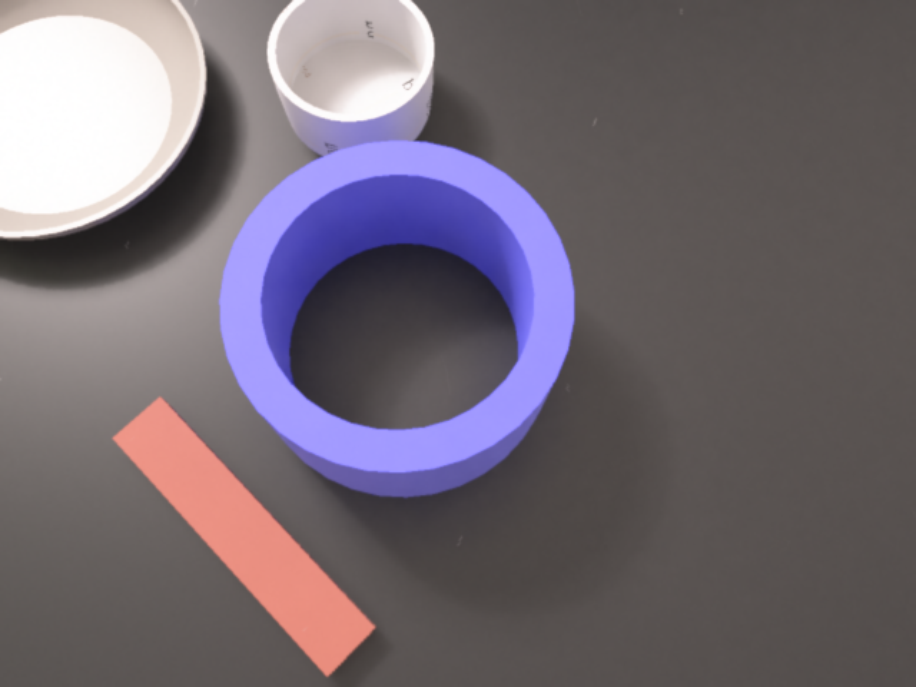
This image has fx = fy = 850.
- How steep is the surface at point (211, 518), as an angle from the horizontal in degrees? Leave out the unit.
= 0
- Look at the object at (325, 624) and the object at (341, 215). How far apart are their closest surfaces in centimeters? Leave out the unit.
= 1.8
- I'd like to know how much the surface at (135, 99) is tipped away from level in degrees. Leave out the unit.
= 0
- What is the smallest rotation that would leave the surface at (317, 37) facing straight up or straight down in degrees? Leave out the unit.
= 87
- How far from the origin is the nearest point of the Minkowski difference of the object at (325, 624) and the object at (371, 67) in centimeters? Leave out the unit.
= 10.1
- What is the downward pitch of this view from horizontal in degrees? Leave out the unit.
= 72
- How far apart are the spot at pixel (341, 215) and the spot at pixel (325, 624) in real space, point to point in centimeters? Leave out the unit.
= 12.2
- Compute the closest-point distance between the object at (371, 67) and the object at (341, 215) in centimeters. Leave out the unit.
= 2.0
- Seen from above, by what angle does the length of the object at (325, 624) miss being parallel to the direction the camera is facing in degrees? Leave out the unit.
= 50
